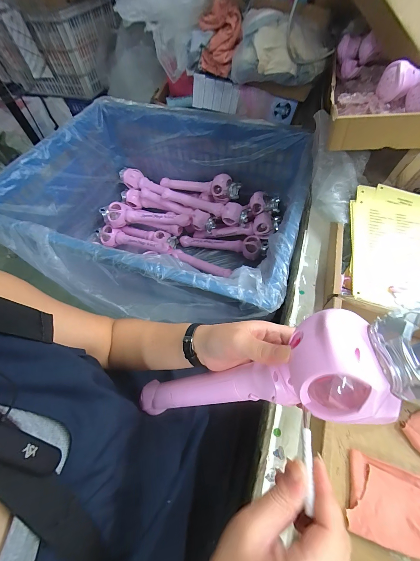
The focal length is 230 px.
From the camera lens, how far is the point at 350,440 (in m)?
0.323

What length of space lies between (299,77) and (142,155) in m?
0.612

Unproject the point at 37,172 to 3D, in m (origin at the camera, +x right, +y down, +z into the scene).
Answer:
(-0.522, -0.327, 0.702)

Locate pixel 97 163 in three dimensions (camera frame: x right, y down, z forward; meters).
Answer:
(-0.434, -0.448, 0.893)

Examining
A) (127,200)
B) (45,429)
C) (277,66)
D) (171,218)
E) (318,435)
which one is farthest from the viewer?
(127,200)

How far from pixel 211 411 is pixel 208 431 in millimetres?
33

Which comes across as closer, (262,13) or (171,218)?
(262,13)

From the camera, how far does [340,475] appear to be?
304 millimetres

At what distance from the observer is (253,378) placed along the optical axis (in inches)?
9.34

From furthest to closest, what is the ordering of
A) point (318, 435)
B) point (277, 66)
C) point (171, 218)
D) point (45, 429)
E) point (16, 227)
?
point (171, 218)
point (277, 66)
point (16, 227)
point (318, 435)
point (45, 429)

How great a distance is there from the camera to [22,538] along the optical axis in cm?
16.3

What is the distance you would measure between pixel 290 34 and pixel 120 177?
75.5cm

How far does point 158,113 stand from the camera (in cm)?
77.5

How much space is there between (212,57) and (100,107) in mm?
407

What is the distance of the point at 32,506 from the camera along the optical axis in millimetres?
171

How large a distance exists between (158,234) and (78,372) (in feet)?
2.546

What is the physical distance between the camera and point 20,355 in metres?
0.191

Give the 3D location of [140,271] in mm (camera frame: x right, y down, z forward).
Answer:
(-140, -17, 467)

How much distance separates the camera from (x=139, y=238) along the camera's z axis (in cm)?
93.2

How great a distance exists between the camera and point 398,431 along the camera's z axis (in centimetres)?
32.5

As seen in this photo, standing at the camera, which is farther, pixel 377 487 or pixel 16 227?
pixel 16 227

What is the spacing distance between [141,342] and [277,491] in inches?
8.83

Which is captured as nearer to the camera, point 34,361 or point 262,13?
point 34,361
